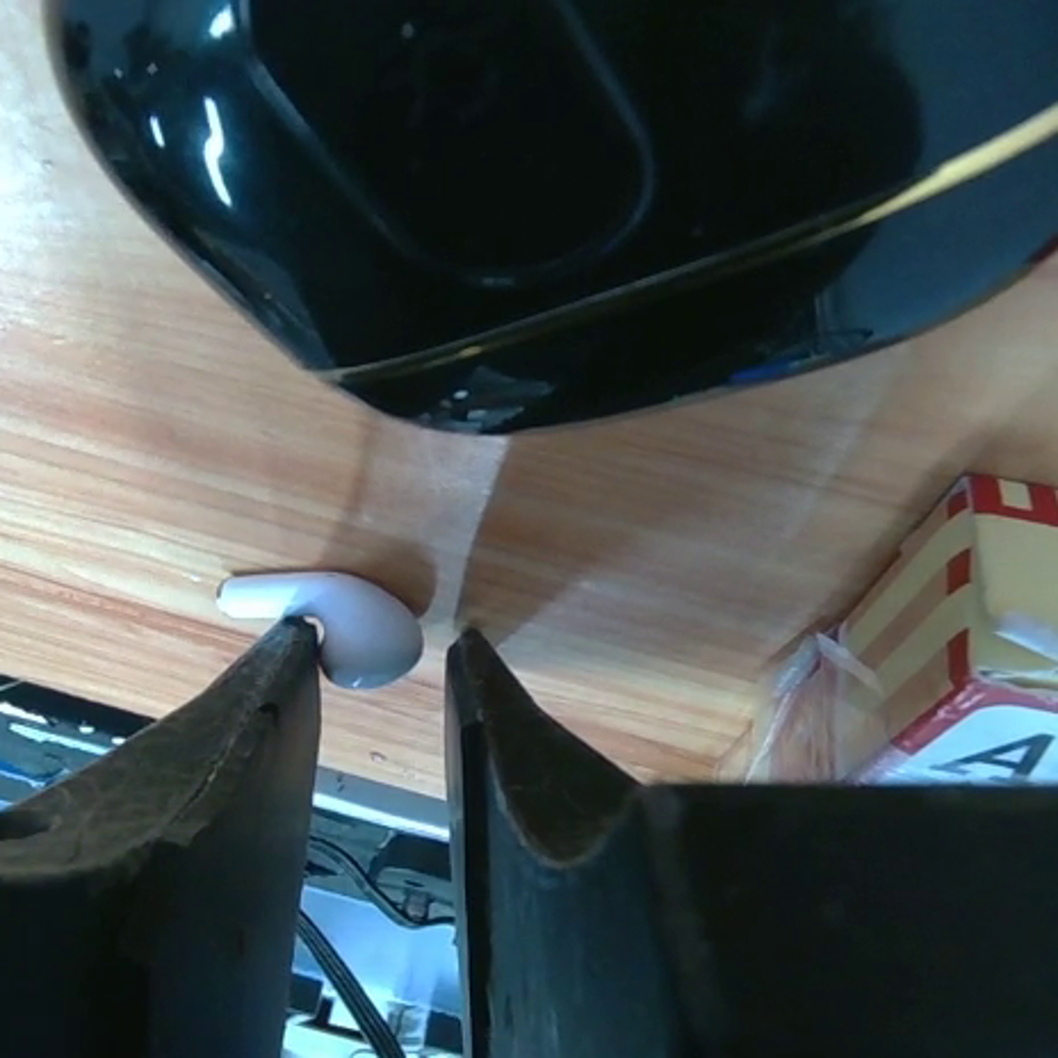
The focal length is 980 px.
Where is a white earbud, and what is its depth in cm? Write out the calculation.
Location: (370, 632)
Endpoints: (263, 575), (410, 668)
Span in pixels = √((410 − 263)² + (668 − 575)²) = 174 px
Actual span ≈ 2.5 cm
Distance = focal length × actual span ÷ span in pixels = 980 × 2.5 ÷ 174 = 14.1 cm
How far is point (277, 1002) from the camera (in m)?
0.107
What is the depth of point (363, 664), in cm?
14.2
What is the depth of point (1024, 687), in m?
0.081
